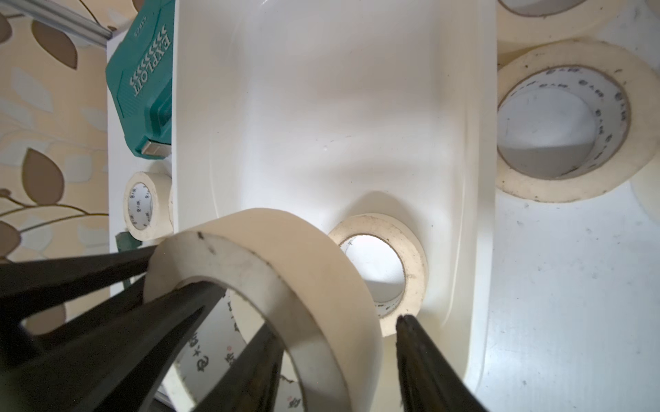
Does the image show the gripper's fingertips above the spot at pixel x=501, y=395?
yes
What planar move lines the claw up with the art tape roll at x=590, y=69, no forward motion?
right: 19.0 cm, up: 9.4 cm
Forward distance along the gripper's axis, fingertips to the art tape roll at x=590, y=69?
approximately 13.3 cm
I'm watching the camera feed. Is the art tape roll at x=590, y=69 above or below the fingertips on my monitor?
above
